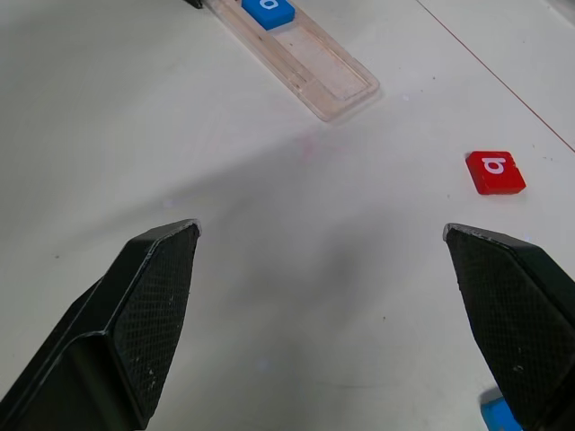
> How far back from the lens is point (334,81)?
(1) 28 centimeters
(2) 18 centimeters
(1)
> farther from camera: point (533,263) or point (363,331)?
(1) point (363,331)
(2) point (533,263)
(1)
> How far is point (552,380) from me, looking through this camera?
(1) 6 centimeters
(2) 4 centimeters
(3) 10 centimeters
(4) 17 centimeters
(1)
> Work out how far point (284,48) is from the camera's viewpoint.
(1) 62 centimeters
(2) 13 centimeters
(3) 28 centimeters
(4) 6 centimeters
(3)
> What depth would a depth sensor at the camera report for point (443,30)?
(1) 35 centimeters
(2) 56 centimeters
(1)
> What is the distance between the camera and point (367,119)?
(1) 53 centimeters
(2) 19 centimeters
(3) 38 centimeters
(4) 27 centimeters
(4)
